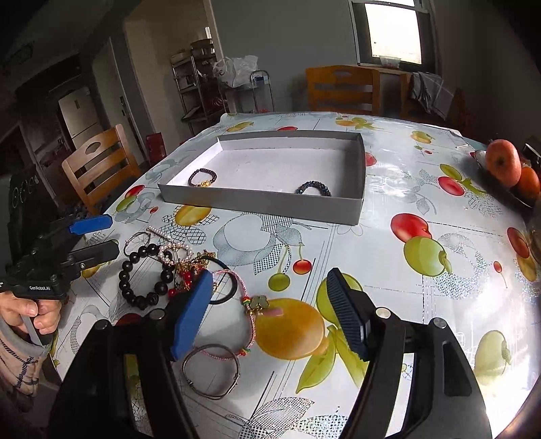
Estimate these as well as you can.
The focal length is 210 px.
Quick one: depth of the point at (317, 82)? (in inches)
Maybe 37.3 in.

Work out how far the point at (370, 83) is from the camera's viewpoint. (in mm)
Depth: 837 mm.

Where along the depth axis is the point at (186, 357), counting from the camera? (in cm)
It's about 13.3 cm away.

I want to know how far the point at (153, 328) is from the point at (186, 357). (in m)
About 0.103 m, straight-line.

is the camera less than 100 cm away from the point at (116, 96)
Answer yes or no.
no

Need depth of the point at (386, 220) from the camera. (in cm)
Estimated at 21.0 cm.

